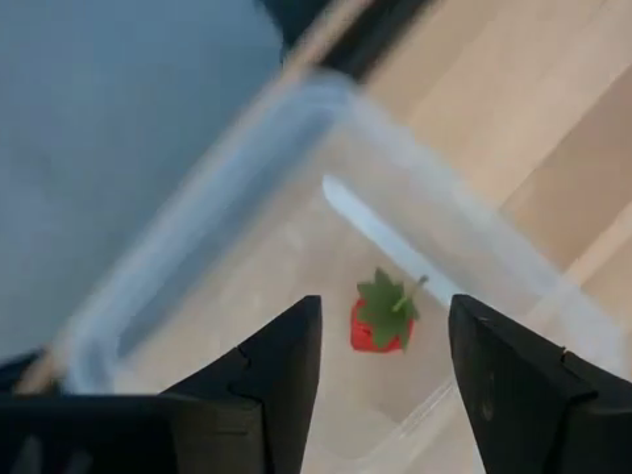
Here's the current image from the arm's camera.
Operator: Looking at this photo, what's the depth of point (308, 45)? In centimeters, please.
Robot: 23.9 cm
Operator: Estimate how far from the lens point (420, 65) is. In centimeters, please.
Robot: 22.6 cm
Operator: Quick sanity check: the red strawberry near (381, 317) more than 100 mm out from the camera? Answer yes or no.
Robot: Yes
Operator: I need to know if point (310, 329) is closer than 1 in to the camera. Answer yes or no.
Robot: No
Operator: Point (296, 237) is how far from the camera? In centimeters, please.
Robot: 24.1 cm
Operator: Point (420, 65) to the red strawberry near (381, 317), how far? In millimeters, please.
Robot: 138 mm
